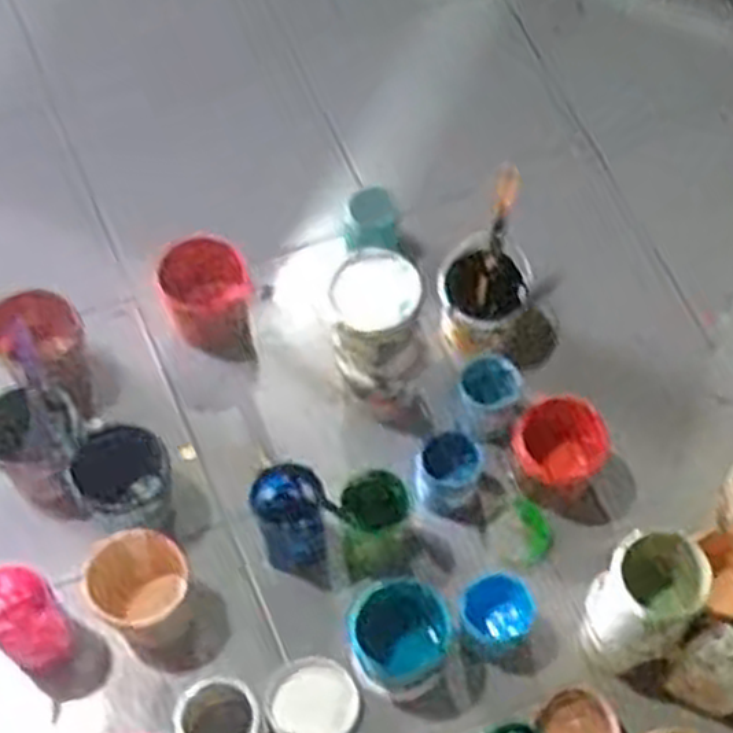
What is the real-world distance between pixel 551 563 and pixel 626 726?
0.271 meters

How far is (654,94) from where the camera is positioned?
2019 millimetres

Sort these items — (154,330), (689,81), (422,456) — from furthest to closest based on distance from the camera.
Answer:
(689,81) > (154,330) > (422,456)

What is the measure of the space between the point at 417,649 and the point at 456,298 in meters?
0.524

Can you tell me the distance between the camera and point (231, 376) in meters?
1.648

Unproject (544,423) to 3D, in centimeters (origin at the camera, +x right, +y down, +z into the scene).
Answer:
(24.9, 8.0, 152.1)

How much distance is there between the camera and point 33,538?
1.508 m

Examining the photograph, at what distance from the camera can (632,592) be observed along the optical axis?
4.200 ft

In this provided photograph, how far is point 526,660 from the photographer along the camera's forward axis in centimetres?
140.4

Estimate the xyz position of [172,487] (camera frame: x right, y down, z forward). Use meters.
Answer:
(-0.260, 0.167, 1.510)

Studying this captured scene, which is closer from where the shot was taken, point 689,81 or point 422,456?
point 422,456

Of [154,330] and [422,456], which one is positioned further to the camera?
[154,330]

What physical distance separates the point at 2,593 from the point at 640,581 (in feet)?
2.561

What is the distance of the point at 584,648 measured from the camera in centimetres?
138.9

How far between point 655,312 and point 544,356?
7.62 inches

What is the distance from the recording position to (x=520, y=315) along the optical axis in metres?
1.639

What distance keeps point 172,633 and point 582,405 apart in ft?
2.093

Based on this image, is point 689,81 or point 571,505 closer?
point 571,505

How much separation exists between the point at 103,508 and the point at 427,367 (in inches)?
18.90

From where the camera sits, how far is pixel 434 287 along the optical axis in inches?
63.06

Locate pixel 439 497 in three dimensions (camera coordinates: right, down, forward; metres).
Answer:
(0.102, 0.181, 1.501)

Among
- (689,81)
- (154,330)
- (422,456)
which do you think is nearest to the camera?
(422,456)

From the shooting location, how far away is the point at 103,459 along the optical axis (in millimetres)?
1494
